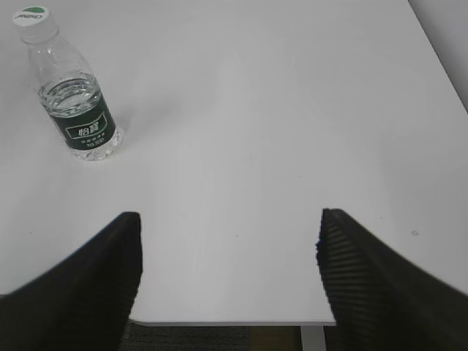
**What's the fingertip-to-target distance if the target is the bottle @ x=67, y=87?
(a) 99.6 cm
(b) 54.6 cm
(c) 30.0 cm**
c

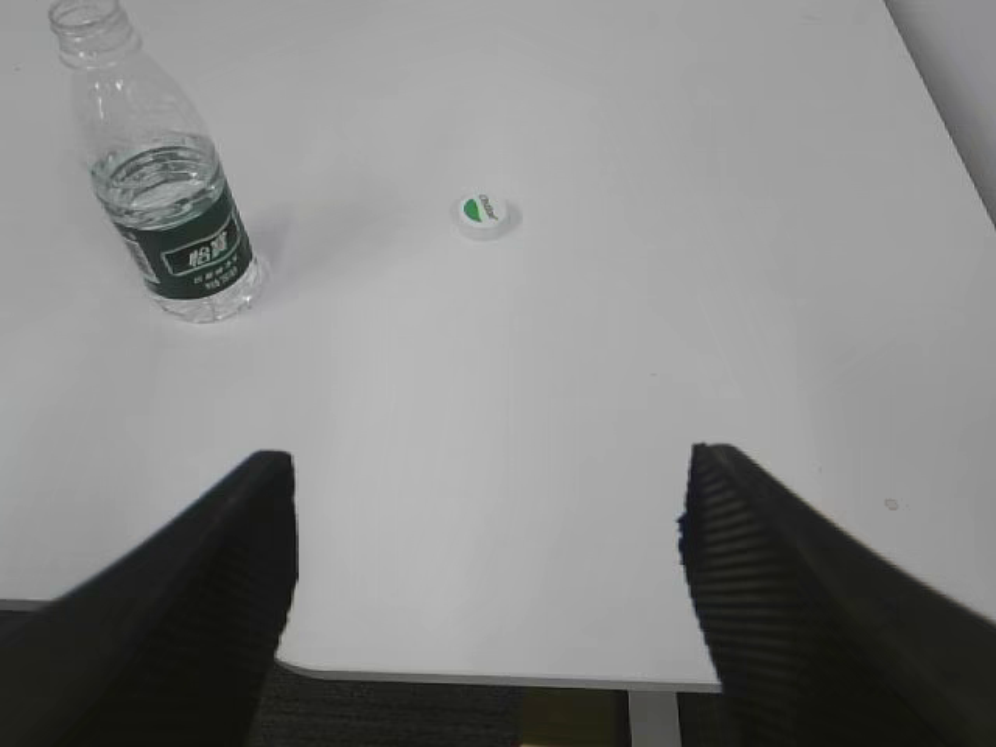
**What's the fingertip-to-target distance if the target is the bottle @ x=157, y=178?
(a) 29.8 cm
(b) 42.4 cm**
a

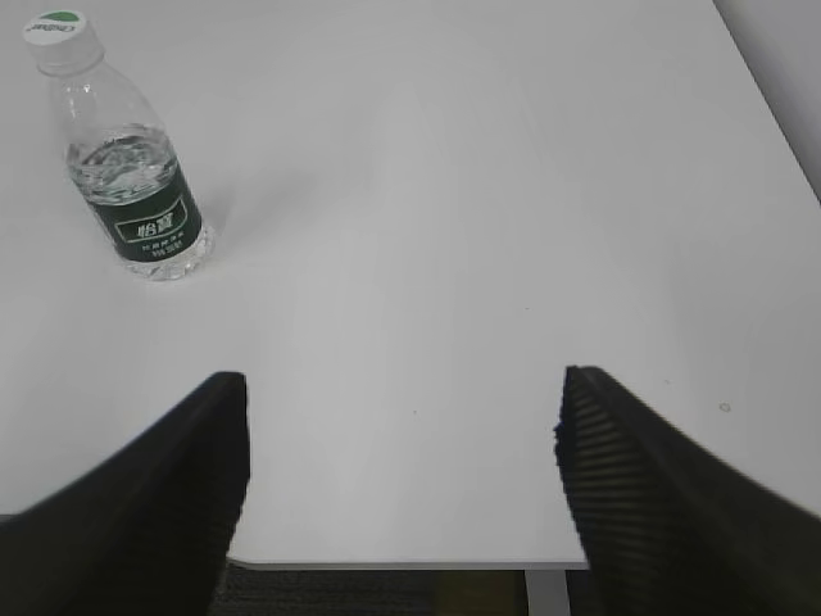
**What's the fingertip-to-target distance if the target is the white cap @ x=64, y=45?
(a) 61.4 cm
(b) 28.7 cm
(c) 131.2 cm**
b

